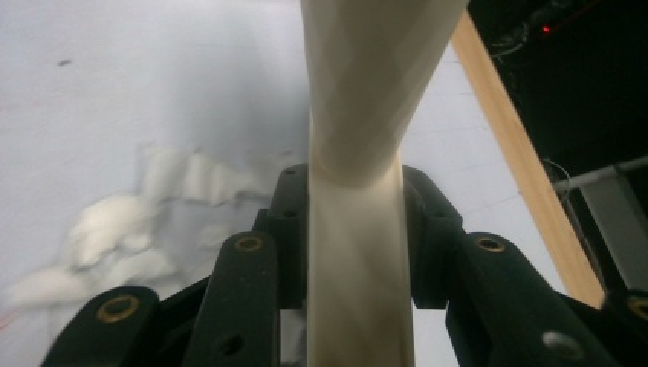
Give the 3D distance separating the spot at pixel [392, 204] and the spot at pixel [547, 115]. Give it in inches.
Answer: about 68.0 inches
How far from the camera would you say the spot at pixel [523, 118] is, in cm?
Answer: about 157.7 centimeters
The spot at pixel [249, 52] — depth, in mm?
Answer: about 178 millimeters
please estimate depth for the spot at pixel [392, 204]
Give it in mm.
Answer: about 90 millimeters
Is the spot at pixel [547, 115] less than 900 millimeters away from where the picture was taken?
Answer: no
